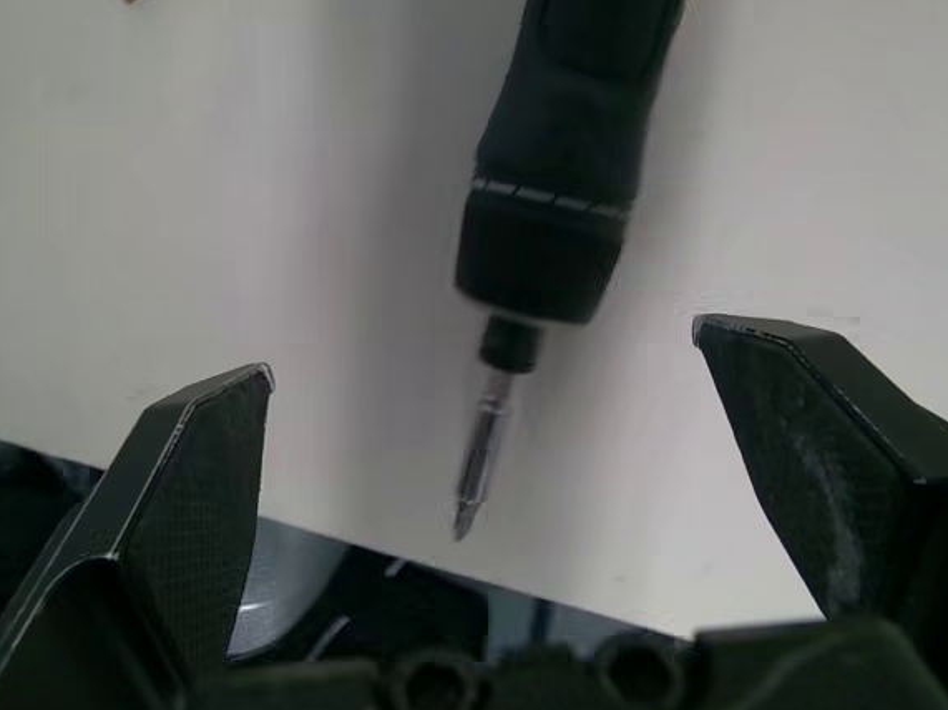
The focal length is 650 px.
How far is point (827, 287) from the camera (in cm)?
16.5
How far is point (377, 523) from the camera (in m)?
0.21
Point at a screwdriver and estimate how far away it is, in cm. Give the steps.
Pixel: (558, 158)
Edge pixels: (466, 200), (624, 240)
Size in pixels = √((624 - 466)² + (240 - 200)²) = 163 px
Real size ≈ 3.8 cm
Depth = focal length · real size / size in pixels = 650 · 3.8 / 163 = 15.2 cm
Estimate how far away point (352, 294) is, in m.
0.20
